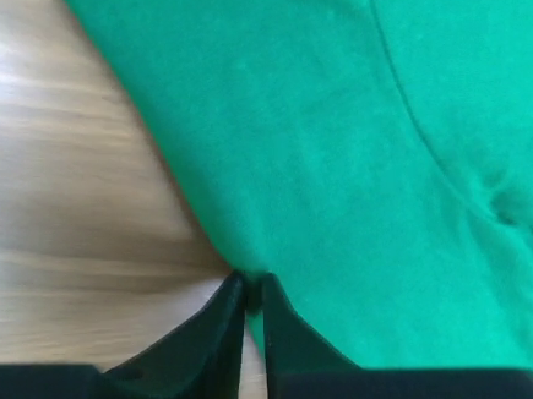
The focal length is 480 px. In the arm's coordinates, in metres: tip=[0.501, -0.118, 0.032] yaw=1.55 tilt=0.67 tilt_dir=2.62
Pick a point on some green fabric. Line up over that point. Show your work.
Green fabric: at (400, 115)
Where the gripper would land: (241, 271)
Offset right in the image ~ 0.059 m
Offset up in the image ~ 0.048 m
Image right, in the arm's axes = (cos(yaw), sin(yaw)) = (cos(1.55), sin(1.55)) = (0.021, 1.000)
Image up, in the arm's axes = (-sin(yaw), cos(yaw)) = (-1.000, 0.021)
Move = offset right * image right + offset up * image up = 0.059 * (0.021, 1.000) + 0.048 * (-1.000, 0.021) = (-0.047, 0.060) m
Goal = tip + move = (0.501, -0.118) + (-0.047, 0.060) = (0.454, -0.058) m
Distance to move = sqrt((-0.047)**2 + 0.060**2) = 0.076 m
Lined up to begin with (within 0.02 m)? 0.076 >= 0.02, so no
